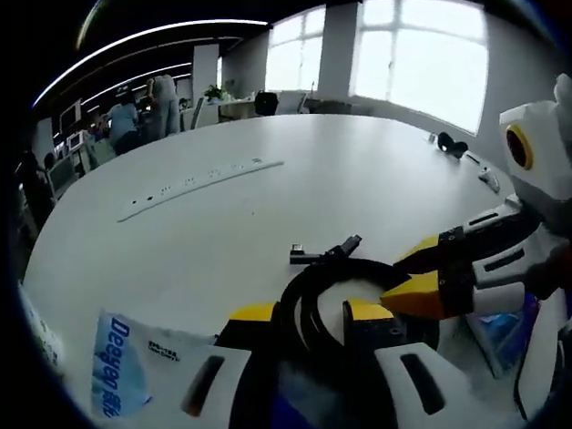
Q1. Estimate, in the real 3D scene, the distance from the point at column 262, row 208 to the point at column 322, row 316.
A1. 5.4 in

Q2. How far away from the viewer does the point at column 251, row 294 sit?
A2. 5.2 in

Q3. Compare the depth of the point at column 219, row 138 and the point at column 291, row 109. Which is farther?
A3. the point at column 291, row 109

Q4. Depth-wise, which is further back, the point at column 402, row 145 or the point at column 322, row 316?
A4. the point at column 402, row 145

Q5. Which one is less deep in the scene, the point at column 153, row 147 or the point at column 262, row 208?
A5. the point at column 262, row 208

